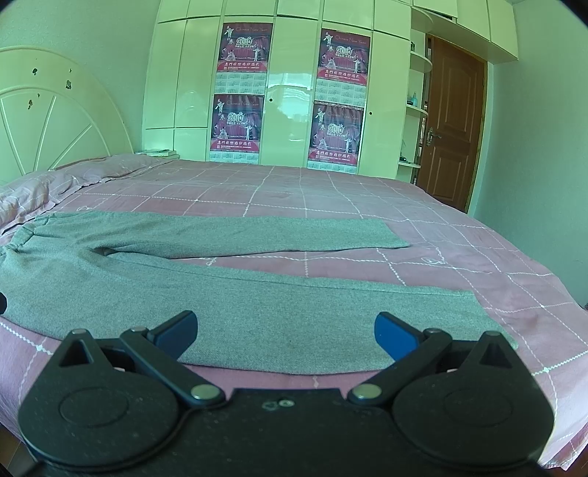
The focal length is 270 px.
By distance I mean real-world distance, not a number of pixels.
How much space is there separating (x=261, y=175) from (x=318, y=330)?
1.014 metres

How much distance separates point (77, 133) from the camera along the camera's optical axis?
1.054 m

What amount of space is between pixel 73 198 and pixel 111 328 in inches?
29.35

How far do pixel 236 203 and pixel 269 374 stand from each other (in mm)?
567

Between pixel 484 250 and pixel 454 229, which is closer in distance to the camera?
pixel 484 250

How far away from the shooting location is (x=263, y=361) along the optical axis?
231 mm

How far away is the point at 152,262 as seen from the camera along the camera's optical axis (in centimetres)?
38.6

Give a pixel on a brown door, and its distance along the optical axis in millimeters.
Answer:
(456, 124), 2186 millimeters

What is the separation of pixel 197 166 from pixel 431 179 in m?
2.212

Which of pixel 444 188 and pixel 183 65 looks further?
pixel 444 188

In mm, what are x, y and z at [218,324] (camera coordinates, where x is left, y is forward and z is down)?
(74, 276, 75)

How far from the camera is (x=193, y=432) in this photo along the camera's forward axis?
0.143 ft

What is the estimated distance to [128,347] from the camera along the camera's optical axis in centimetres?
7.5

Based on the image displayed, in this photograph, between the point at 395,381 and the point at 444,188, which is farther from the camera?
the point at 444,188

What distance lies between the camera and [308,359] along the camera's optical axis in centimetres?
23.9

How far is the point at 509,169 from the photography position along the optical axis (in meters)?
1.955

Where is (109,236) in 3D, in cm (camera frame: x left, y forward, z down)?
(34.8, 45.2, -3.2)

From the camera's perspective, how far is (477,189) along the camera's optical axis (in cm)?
246.1
